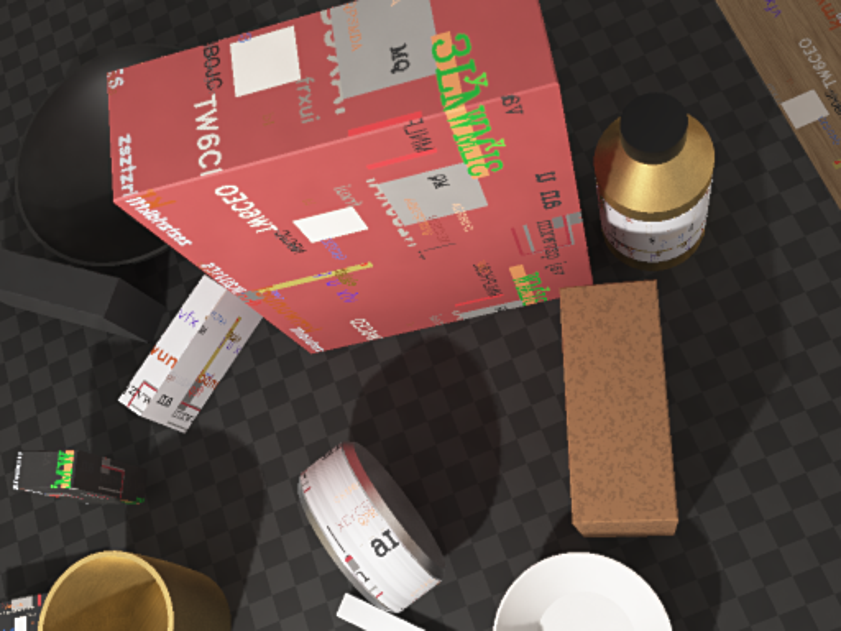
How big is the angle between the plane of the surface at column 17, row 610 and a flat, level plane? 0 deg.
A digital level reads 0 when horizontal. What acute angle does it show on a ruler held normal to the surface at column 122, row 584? 5 deg.
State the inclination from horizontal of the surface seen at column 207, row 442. 0 deg.
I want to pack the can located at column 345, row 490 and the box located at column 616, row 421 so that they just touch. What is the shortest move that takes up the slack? 6.9 centimetres.
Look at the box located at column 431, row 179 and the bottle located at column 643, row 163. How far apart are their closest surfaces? 1.2 centimetres.
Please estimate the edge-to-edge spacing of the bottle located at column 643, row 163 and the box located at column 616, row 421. 3.4 centimetres.
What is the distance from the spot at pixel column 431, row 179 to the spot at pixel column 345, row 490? 15.7 centimetres.
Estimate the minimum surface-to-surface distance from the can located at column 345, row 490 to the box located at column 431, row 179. 6.7 centimetres.
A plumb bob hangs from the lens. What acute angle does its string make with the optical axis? 22 deg.
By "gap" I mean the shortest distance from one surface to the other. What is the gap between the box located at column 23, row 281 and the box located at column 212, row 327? 3.7 centimetres.
